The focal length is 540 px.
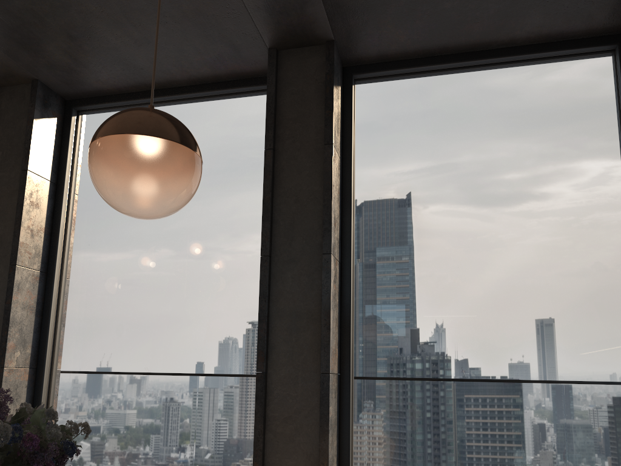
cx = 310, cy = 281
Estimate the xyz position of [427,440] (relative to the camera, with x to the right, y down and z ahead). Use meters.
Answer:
(0.60, 0.81, 2.74)

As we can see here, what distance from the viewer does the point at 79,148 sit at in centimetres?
359

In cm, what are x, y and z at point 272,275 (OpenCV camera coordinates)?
(-20, -3, 281)

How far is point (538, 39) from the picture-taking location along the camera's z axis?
2.90 meters

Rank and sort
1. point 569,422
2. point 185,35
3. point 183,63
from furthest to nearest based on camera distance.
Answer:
point 183,63
point 185,35
point 569,422

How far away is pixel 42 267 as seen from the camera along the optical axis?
339 cm

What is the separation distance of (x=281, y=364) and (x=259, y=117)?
1.56 m

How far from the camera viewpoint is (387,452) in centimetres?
278

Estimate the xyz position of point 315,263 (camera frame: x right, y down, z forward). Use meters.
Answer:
(0.02, -0.10, 2.77)

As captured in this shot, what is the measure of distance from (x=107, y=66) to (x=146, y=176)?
2.59m

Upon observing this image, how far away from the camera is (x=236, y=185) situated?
3.26 meters

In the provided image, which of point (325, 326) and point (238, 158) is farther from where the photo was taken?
point (238, 158)

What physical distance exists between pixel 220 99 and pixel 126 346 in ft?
5.41

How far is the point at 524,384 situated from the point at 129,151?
7.52 ft

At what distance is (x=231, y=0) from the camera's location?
2650 mm

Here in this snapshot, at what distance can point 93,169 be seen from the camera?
43.1 inches

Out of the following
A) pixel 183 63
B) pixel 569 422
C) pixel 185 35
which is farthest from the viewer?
pixel 183 63

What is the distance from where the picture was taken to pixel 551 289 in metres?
2.72

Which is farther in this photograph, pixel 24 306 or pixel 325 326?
pixel 24 306

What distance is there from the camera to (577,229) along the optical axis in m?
2.74

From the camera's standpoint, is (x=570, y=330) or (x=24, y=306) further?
(x=24, y=306)

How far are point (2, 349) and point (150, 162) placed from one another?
2.58 metres

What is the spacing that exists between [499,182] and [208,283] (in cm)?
174
